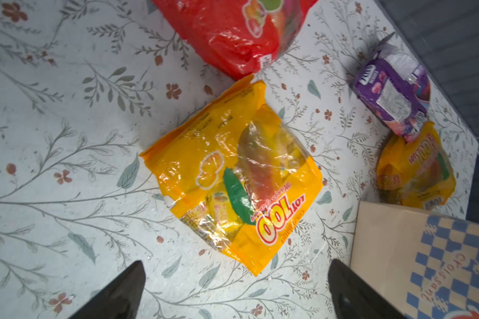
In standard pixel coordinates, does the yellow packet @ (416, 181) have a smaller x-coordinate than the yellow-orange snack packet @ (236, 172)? No.
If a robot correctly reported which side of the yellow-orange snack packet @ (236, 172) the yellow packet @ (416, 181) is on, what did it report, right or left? Right.
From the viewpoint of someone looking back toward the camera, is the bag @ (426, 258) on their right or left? Left.
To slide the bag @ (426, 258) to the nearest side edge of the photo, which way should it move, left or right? Right.
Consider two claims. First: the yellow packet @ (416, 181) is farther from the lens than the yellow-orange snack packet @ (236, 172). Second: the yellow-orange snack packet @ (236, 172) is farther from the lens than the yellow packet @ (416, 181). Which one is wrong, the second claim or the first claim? The second claim.
